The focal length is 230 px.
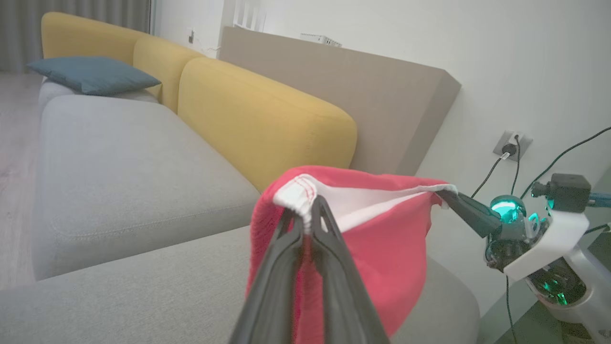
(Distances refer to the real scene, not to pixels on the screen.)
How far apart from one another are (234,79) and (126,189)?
0.669m

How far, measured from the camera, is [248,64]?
56.15 inches

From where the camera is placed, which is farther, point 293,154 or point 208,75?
point 208,75

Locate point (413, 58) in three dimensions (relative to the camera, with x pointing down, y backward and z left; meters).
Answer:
(-0.548, -1.016, -0.477)

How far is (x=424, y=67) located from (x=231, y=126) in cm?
76.2

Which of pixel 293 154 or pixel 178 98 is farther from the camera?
pixel 178 98

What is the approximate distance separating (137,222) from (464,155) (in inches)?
44.14

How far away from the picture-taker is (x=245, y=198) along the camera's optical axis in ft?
2.527

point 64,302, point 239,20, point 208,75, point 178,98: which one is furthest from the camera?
point 239,20

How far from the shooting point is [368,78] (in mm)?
884

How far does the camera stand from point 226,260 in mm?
463

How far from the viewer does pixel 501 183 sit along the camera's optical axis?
847 mm

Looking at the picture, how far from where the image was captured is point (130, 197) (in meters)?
0.573

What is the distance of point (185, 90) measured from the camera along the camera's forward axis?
4.366 feet

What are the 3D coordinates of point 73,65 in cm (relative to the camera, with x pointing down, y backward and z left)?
(-64.4, -121.4, 128.1)

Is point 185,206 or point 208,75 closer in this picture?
point 185,206

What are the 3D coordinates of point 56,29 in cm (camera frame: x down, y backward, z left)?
(-124.0, -173.6, 201.6)

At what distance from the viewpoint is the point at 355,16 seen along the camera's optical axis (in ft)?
3.910

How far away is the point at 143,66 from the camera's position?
1.825 m

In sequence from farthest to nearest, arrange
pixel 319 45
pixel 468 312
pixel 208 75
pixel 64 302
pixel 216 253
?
pixel 208 75 > pixel 319 45 > pixel 468 312 > pixel 216 253 > pixel 64 302

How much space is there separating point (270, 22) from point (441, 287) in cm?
186.5

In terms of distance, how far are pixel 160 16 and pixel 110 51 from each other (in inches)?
31.99

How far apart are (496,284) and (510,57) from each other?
0.855m
